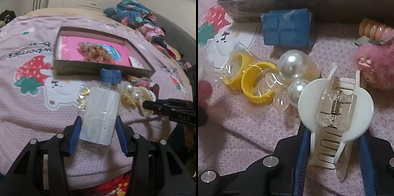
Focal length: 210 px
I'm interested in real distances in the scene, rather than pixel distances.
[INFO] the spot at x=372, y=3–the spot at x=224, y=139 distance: 172 millimeters.
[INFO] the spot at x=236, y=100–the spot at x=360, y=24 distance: 130 millimeters.
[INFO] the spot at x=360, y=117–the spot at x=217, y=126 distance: 145 millimeters.
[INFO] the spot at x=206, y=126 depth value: 204 millimeters.
